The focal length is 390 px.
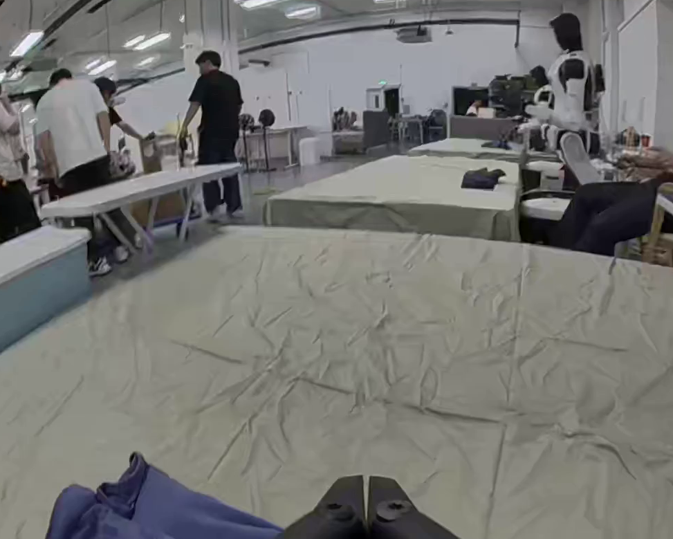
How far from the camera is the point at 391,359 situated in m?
0.59

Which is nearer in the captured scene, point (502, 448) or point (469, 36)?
point (502, 448)

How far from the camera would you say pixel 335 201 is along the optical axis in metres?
1.72

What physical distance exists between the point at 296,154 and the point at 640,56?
5.82 m

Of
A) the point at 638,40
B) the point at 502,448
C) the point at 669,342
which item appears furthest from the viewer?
the point at 638,40

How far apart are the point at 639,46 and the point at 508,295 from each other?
15.028ft

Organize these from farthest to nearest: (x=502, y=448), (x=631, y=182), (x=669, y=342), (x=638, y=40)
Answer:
1. (x=638, y=40)
2. (x=631, y=182)
3. (x=669, y=342)
4. (x=502, y=448)

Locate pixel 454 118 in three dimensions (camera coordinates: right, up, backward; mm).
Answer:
(1684, 2266, -5389)

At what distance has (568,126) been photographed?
75.71 inches

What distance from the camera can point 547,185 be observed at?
13.056 ft

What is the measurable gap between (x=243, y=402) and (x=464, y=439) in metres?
0.30

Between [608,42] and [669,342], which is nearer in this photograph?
[669,342]

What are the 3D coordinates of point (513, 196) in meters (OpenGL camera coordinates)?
(0.803, 0.350, -1.666)

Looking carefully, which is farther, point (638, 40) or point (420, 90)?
point (420, 90)

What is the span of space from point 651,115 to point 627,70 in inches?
56.09

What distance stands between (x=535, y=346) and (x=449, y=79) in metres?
7.71

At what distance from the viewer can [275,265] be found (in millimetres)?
993

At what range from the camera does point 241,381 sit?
56.7cm

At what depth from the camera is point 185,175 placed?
1.21m

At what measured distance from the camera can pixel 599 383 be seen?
1.551 feet

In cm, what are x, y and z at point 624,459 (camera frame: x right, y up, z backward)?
(34.1, -21.9, -34.3)

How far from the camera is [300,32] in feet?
25.03

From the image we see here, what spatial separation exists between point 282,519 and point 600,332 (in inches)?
23.93
